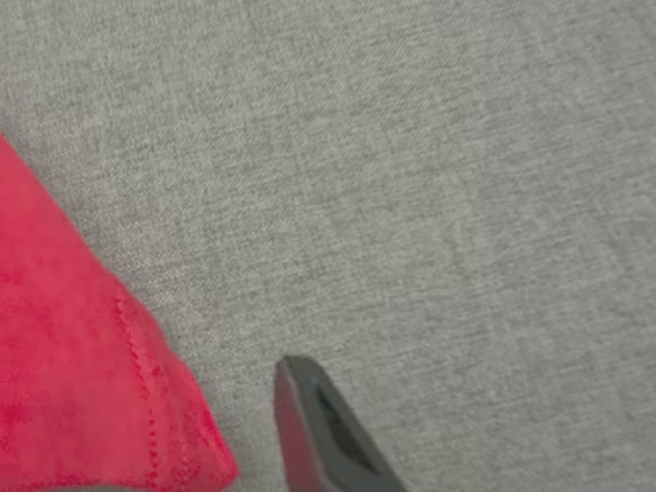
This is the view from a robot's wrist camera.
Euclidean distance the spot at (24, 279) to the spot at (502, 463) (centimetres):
9.8
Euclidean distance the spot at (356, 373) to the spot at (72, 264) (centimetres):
6.1
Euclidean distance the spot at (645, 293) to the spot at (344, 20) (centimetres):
8.8
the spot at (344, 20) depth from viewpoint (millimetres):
177
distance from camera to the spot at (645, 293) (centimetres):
15.7
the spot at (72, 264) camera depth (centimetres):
12.9
